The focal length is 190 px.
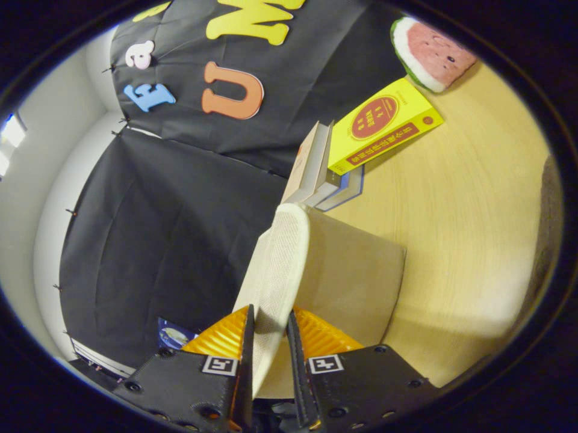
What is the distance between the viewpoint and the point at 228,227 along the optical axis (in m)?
1.030

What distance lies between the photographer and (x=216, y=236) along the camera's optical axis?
3.359 ft

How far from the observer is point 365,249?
18.1cm

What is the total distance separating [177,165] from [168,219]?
15.08 inches

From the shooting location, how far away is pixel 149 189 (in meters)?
0.981

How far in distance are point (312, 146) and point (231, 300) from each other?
101.2 cm

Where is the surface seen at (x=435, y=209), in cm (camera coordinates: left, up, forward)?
(-19.3, 1.1, 20.0)

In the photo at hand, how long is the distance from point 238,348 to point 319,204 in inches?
18.20

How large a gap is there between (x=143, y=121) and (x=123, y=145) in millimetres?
277

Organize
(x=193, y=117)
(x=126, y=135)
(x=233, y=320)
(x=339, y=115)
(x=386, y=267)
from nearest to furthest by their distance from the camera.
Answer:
(x=233, y=320) → (x=386, y=267) → (x=339, y=115) → (x=193, y=117) → (x=126, y=135)

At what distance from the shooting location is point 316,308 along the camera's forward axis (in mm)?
136

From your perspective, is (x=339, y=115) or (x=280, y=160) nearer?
(x=339, y=115)

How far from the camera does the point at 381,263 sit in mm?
189

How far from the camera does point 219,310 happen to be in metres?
0.958

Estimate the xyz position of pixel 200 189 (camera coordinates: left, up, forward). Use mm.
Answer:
(505, 183, 1021)

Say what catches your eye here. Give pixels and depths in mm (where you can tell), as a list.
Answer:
- yellow book (384,123): 289 mm
- plain beige box panel (354,276): 164 mm
- watermelon-slice plush (429,54)
- wooden table (474,204)

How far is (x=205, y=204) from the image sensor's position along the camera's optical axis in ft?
3.358

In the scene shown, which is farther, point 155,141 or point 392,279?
point 155,141
